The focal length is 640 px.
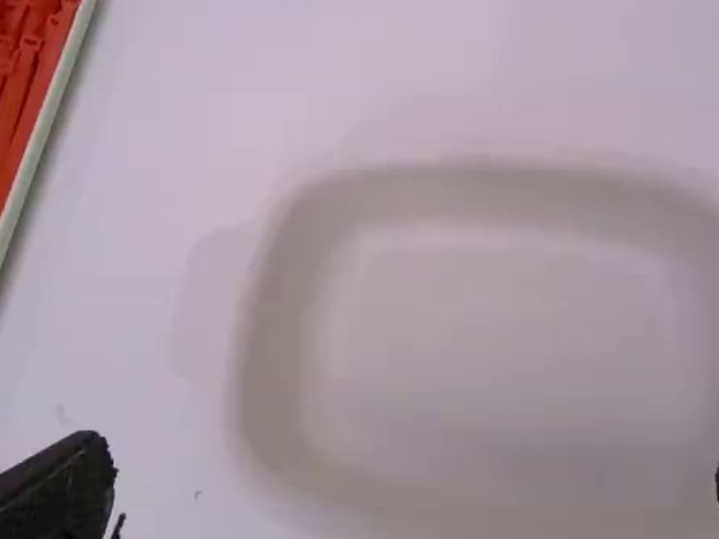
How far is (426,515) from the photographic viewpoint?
0.242 metres

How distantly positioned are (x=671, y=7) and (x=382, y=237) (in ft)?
0.587

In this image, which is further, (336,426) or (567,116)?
(567,116)

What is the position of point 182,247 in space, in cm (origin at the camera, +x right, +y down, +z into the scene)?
(-8.2, -1.1, 30.6)

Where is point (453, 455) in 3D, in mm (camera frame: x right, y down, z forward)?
(36, 71, 246)

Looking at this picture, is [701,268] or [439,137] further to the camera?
[439,137]

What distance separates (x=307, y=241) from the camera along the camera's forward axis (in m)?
0.266

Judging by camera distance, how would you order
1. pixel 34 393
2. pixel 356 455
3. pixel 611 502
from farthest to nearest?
pixel 34 393, pixel 356 455, pixel 611 502

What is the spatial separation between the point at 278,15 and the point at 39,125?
0.135 m

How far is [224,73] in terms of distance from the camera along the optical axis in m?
0.334

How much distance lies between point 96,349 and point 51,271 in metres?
0.050

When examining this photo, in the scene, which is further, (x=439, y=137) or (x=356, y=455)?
(x=439, y=137)

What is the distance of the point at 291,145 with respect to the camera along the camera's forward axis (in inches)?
12.22

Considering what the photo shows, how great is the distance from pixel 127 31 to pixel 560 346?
0.288 meters

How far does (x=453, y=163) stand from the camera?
24.8 centimetres

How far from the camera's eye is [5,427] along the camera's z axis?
0.298 m

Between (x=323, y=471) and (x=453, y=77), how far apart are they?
0.615ft

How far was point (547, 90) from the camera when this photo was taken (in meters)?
0.288

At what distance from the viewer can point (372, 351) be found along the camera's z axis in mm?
266

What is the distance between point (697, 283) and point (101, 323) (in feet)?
0.847

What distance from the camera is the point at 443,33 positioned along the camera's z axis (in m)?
0.311

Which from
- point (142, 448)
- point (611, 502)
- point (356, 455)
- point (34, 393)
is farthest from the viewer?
point (34, 393)

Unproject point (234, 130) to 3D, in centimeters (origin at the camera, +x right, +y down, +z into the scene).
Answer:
(-6.2, -7.0, 32.1)
